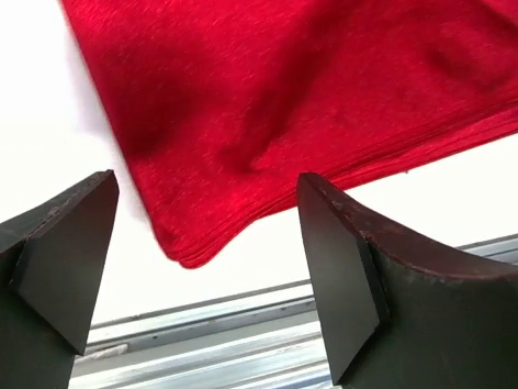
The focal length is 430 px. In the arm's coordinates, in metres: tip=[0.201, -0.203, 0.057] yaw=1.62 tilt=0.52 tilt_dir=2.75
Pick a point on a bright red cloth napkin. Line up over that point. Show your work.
Bright red cloth napkin: pixel (352, 23)
Spot straight below the gripper: (185, 129)
Gap right in the picture ≈ 0.076 m
Gap up in the picture ≈ 0.042 m
Picture right, in the arm's axes = (cos(yaw), sin(yaw)) = (cos(1.62), sin(1.62)) = (-0.049, 0.999)
Picture up, in the arm's axes = (-sin(yaw), cos(yaw)) = (-0.999, -0.049)
Move = gap right × picture right + gap up × picture up = 0.076 × (-0.049, 0.999) + 0.042 × (-0.999, -0.049) = (-0.046, 0.074) m
Goal = tip + move = (0.201, -0.203) + (-0.046, 0.074) = (0.155, -0.129) m
Length of the move = √((-0.046)² + 0.074²) = 0.087 m
Lined up before moving (within 0.02 m)? 0.087 ≥ 0.02, so no
